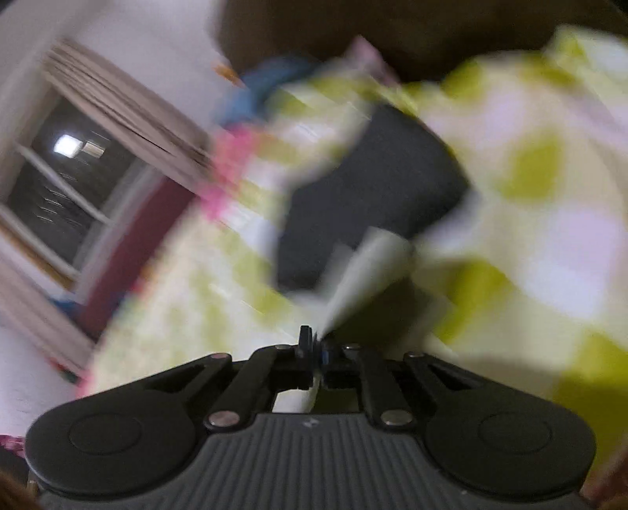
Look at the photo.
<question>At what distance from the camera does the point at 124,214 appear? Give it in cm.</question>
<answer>198.4 cm.</answer>
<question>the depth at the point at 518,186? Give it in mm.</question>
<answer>151 mm.</answer>
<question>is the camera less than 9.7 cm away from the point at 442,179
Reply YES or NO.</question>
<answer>NO.</answer>
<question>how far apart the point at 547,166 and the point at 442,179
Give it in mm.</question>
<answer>80 mm.</answer>
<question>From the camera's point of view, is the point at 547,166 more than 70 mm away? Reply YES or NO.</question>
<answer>YES.</answer>
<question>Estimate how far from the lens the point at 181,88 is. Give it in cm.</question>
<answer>184.4 cm.</answer>
